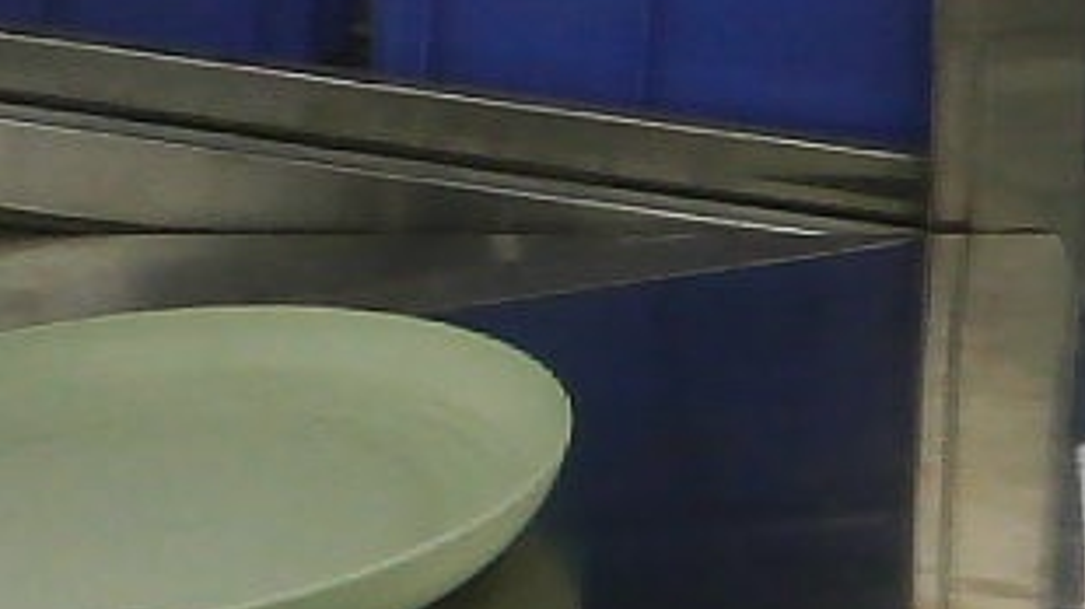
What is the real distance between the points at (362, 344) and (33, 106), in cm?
34.6
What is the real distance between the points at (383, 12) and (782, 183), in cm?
20.8
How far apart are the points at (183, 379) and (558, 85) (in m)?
0.328
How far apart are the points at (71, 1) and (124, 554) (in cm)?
53.7
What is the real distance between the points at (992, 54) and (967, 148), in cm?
4.0
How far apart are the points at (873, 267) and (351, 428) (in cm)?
36.3
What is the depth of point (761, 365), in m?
0.850
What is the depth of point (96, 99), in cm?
79.1
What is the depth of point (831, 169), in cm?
78.2
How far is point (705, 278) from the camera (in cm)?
80.0
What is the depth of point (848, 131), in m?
0.795
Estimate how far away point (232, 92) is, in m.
0.784
